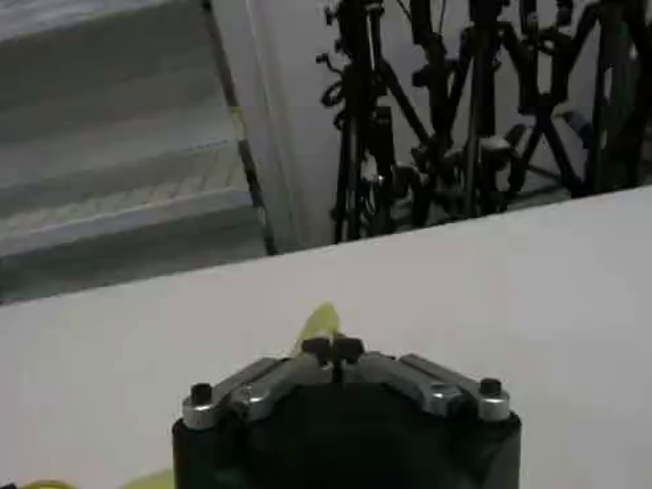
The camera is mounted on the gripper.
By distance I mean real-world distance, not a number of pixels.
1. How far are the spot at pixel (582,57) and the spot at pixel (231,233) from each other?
It comes to 107.3 cm.
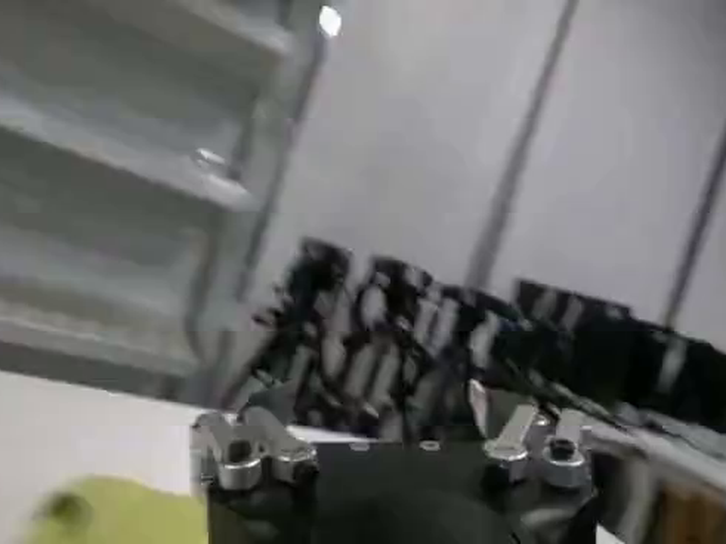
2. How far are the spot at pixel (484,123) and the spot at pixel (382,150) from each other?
It comes to 48.6 cm.
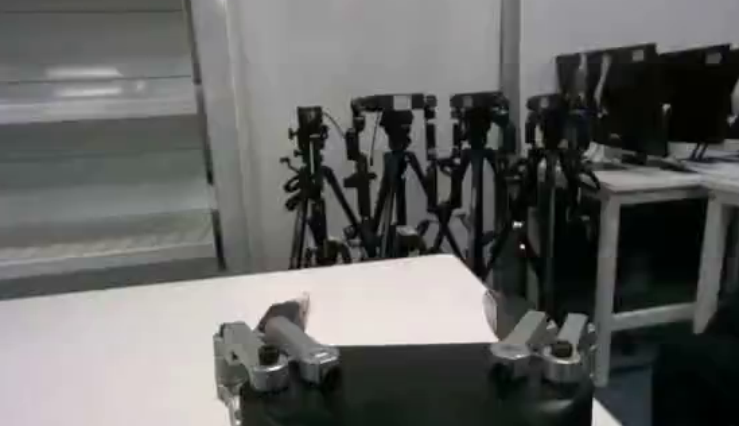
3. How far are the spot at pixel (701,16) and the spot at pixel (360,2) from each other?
It comes to 153.5 cm.
